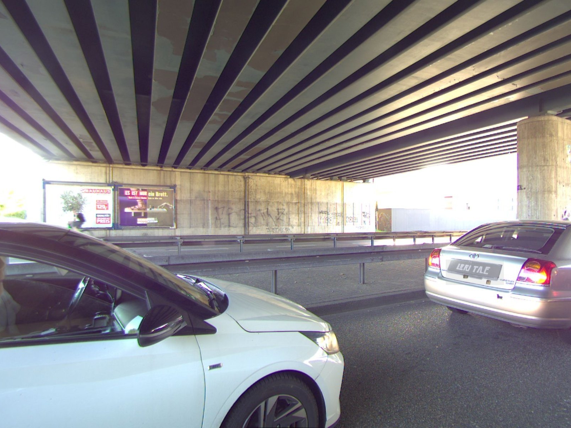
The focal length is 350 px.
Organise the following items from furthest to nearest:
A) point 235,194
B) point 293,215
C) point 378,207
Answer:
1. point 378,207
2. point 293,215
3. point 235,194

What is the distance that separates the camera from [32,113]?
1306 cm

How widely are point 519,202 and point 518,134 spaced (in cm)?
235

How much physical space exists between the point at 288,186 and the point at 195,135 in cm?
1368

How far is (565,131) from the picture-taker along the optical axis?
1270cm

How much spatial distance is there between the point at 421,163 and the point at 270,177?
11691mm

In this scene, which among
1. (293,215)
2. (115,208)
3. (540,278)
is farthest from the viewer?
(293,215)

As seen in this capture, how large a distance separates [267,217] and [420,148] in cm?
1292

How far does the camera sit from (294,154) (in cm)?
2243

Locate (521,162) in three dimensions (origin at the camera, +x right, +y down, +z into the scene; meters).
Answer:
(8.37, -1.75, 12.46)

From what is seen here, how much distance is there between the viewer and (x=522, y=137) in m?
12.4

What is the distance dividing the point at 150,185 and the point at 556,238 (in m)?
23.5

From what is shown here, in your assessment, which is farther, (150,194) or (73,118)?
(150,194)

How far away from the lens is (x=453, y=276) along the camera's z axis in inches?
181

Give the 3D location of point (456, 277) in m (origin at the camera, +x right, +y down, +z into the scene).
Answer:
(2.23, 0.80, 4.57)

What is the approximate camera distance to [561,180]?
12513mm

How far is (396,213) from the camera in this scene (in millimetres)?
37137

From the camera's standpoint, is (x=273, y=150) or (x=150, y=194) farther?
(x=150, y=194)

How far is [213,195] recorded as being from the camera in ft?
86.4

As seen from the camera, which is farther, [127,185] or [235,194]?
[235,194]

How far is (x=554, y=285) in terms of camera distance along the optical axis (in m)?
3.96

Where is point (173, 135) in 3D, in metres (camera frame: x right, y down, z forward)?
(-5.29, -3.57, 16.71)

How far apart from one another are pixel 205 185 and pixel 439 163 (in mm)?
17401
